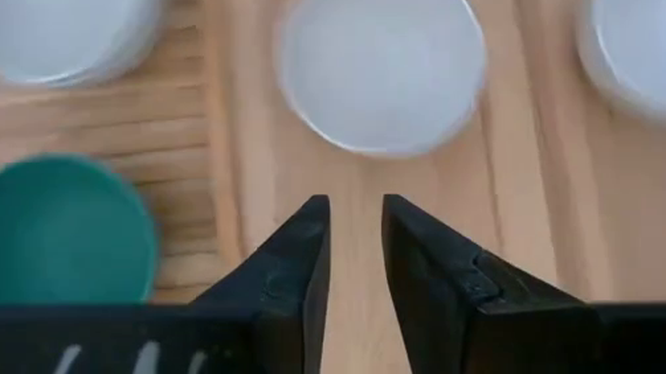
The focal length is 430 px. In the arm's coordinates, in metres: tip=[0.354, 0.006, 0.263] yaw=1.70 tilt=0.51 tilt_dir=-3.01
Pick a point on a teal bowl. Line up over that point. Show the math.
Teal bowl: at (49, 230)
Spot straight below the gripper: (340, 212)
Offset right in the picture ≈ -0.237 m
Offset up in the picture ≈ -0.015 m
Picture right, in the arm's axes = (cos(yaw), sin(yaw)) = (cos(1.70), sin(1.70)) = (-0.129, 0.992)
Picture up, in the arm's axes = (-sin(yaw), cos(yaw)) = (-0.992, -0.129)
Move = offset right · picture right + offset up · picture up = -0.237 · (-0.129, 0.992) + (-0.015) · (-0.992, -0.129) = (0.045, -0.233) m
Target = tip + move = (0.354, 0.006) + (0.045, -0.233) = (0.399, -0.227) m
Distance to move = √(0.045² + (-0.233)²) = 0.237 m
Lined up before moving (within 0.02 m)? 0.237 ≥ 0.02, so no
